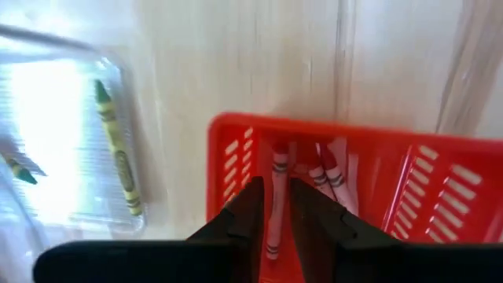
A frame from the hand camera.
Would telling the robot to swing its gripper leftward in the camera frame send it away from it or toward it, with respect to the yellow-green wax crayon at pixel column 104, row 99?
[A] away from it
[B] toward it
[B]
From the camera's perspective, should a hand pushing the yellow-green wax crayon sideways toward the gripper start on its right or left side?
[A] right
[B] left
[B]
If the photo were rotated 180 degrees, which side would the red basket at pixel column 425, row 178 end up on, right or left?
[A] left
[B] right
[A]
